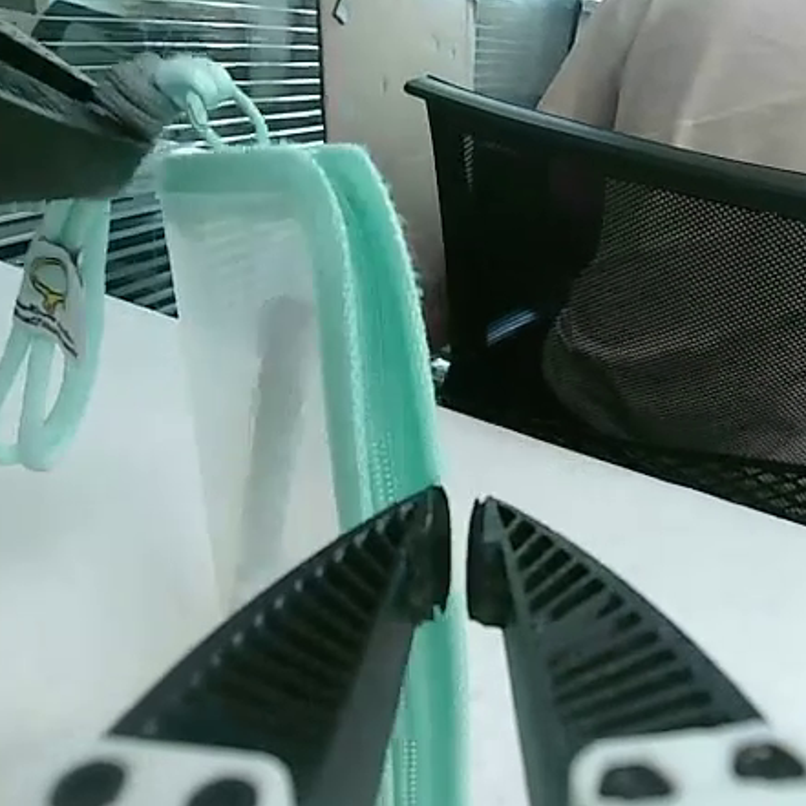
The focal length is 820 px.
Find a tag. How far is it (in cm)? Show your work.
Location: (52, 296)
Endpoints: (19, 297), (83, 297)
Span in pixels = 83 − 19 = 64 px
Physical span ≈ 1.7 cm
Distance from the camera = focal length × physical span ÷ span in pixels = 820 × 1.7 ÷ 64 = 21.8 cm
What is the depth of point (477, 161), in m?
0.660
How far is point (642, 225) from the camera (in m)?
0.634
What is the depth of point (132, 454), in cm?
46.1
